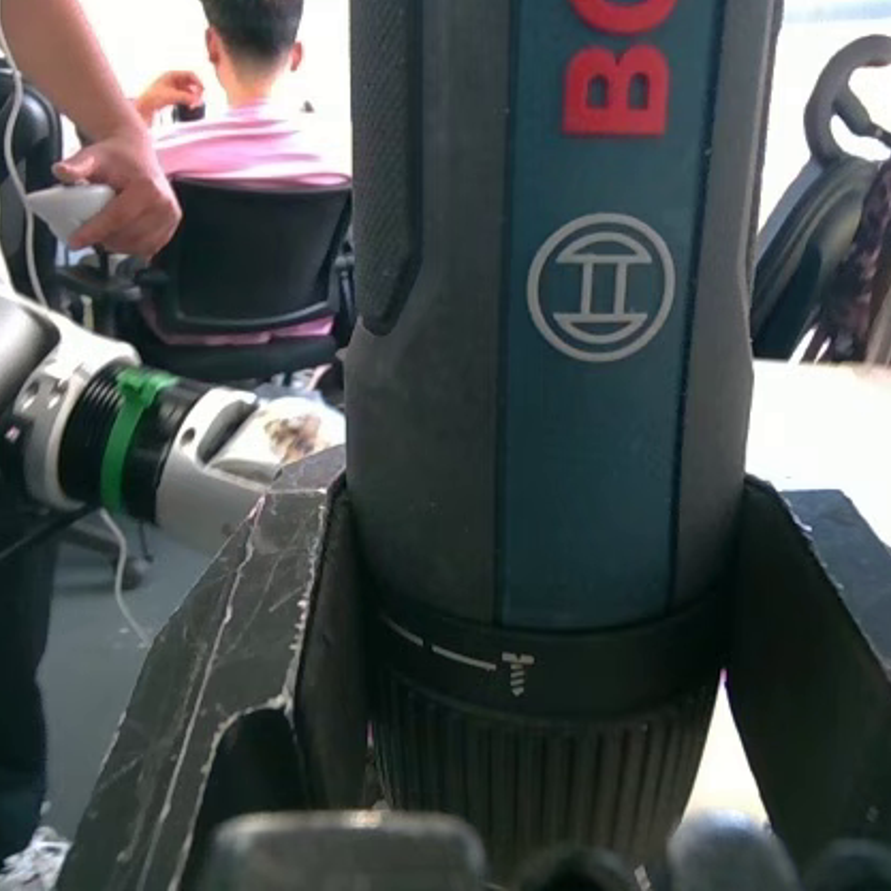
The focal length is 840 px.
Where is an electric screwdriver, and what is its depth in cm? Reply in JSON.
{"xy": [565, 26], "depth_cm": 6.0}
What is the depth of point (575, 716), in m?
0.076
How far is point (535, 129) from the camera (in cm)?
6.2
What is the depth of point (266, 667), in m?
0.060
